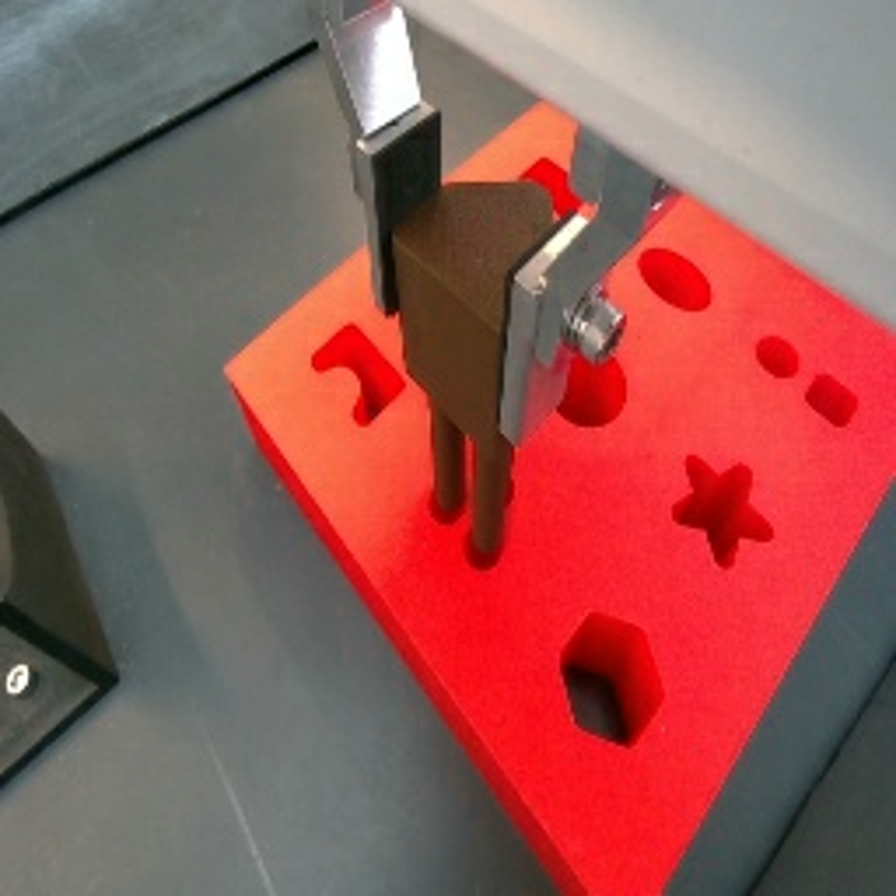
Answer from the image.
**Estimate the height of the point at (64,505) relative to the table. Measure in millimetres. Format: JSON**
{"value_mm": 0}

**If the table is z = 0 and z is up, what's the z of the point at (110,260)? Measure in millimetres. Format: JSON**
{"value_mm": 0}

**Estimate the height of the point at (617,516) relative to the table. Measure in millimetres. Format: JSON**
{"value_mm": 50}

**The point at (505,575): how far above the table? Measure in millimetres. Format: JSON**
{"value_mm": 50}

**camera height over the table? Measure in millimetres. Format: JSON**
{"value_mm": 244}

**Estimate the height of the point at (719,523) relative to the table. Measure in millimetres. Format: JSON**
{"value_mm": 28}

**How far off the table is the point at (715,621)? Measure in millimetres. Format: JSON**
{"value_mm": 50}

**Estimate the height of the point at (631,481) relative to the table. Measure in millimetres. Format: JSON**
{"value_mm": 50}

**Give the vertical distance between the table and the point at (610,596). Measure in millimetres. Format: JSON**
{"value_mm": 50}

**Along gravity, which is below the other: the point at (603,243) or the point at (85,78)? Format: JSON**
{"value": "point at (85,78)"}

